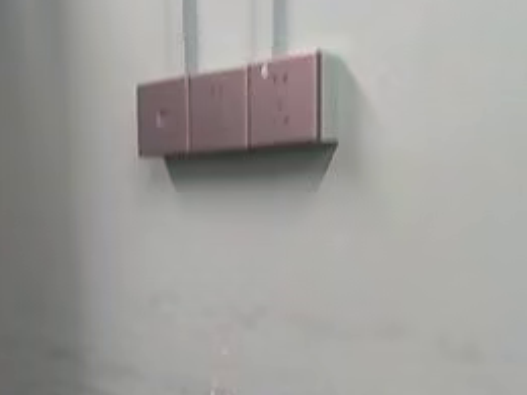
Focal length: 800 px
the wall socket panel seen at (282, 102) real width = 83 mm
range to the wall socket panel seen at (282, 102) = 770 mm
